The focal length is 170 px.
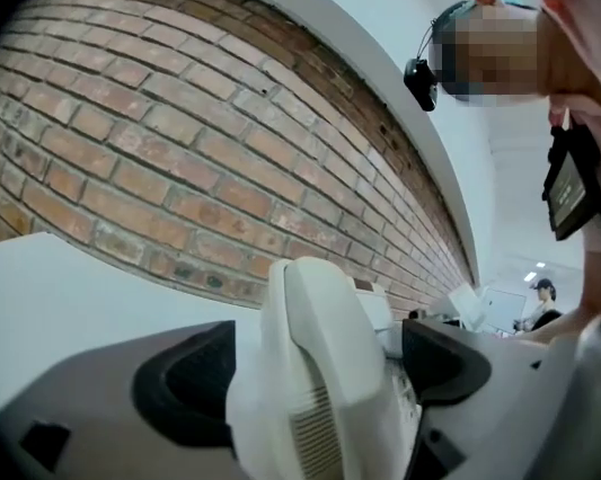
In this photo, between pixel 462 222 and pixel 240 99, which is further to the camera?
pixel 462 222

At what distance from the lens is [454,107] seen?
1.452 ft

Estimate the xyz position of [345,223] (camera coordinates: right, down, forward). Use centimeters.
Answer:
(11.9, -4.4, 43.6)

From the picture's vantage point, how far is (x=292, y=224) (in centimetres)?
36.9

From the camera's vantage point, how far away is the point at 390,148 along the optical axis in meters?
0.48

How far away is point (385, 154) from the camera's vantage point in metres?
0.47

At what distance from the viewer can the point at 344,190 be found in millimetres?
420

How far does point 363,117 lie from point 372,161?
0.443 ft

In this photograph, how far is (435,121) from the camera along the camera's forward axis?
0.37 metres

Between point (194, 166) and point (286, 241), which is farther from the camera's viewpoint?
point (286, 241)

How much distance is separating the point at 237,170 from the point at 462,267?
6.562 ft

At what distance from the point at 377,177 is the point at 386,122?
205 mm

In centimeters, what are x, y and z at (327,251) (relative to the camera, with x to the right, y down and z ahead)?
(6.8, 3.0, 42.3)

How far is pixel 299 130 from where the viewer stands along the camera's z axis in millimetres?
341

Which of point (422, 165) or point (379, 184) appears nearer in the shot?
point (379, 184)

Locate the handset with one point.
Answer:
(346,348)

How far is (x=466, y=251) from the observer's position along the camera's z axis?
1.07 meters

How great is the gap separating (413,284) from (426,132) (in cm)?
65.6
